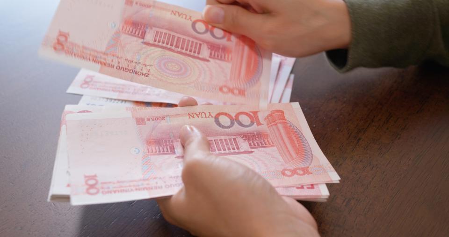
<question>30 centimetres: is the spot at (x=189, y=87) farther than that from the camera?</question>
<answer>Yes.</answer>
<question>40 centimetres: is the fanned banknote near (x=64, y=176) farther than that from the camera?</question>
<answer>No.</answer>
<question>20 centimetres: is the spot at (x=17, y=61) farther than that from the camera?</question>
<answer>Yes.</answer>
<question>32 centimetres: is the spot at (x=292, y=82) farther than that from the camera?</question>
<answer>Yes.</answer>
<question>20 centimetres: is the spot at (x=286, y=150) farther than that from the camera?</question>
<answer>Yes.</answer>
